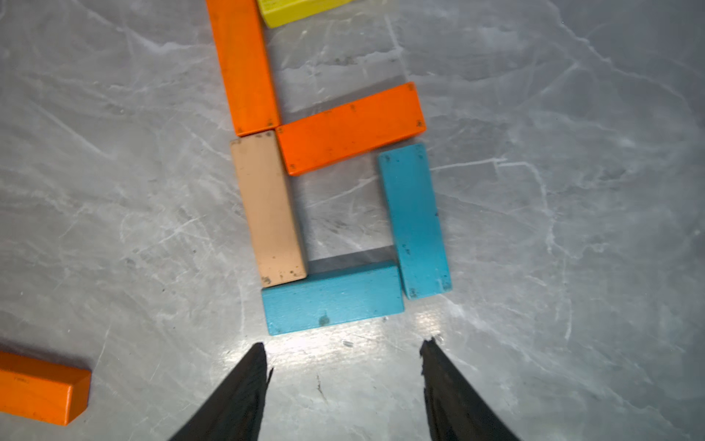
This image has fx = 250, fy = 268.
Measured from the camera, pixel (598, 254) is 172 millimeters away.
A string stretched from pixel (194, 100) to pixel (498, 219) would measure 223 millimeters.
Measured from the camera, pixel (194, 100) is 170 millimeters away.
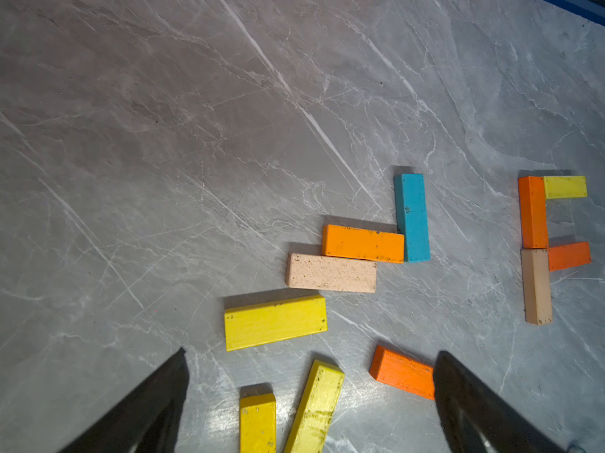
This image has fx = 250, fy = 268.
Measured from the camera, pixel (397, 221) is 276 millimeters away.
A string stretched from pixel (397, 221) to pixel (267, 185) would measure 146 millimeters.
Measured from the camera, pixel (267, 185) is 242 millimeters away.
